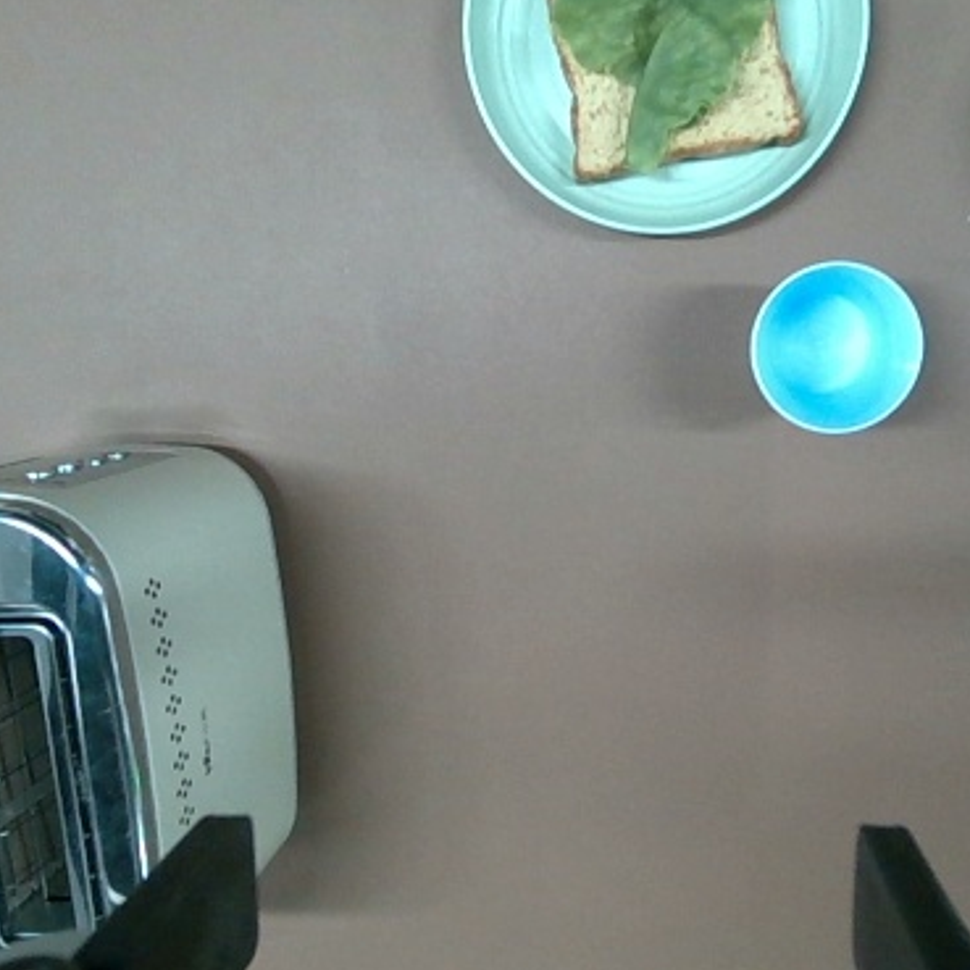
How much distance separates the camera from the plate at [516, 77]?
Options: 51.4 cm | 25.2 cm
Answer:
51.4 cm
Is the fingertip distance to the toaster shorter than 80 cm?
Options: No | Yes
Answer:
Yes
Checking alignment with the plate: does the arm go left or right?
Options: left | right
Answer:
left
How far above or below the gripper's pointing line is the plate in the wrist camera image?
Options: 24.2 cm up | 24.2 cm down
Answer:
24.2 cm up
